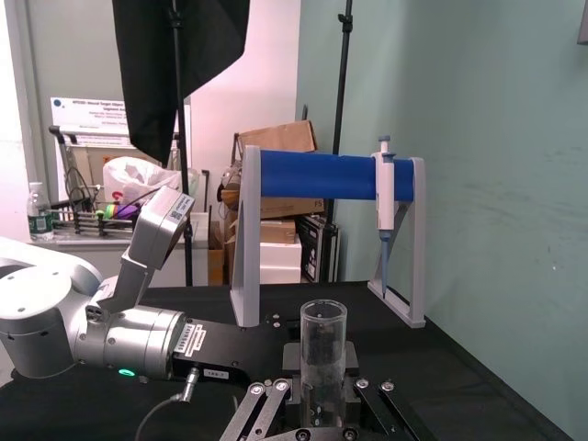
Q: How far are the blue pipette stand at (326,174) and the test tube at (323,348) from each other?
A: Best guess: 43.3 centimeters.
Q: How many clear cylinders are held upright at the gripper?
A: Just one
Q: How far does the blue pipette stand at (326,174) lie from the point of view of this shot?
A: Depth: 55.6 centimeters.
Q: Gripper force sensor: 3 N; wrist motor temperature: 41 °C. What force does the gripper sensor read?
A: The gripper force sensor reads 3 N.
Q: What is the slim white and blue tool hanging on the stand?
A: A pipette
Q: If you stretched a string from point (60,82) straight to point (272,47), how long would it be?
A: I'd say 143.2 centimeters.
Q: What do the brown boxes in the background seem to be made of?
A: Cardboard
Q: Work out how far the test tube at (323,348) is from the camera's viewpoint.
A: 14.4 centimeters, roughly.
